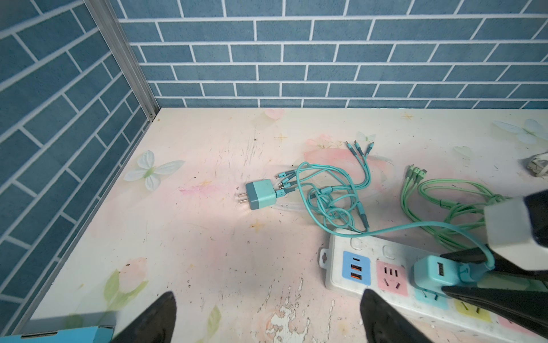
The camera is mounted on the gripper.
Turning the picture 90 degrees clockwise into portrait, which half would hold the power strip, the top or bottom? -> bottom
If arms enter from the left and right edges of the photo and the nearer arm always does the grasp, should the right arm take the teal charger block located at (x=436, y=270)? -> yes
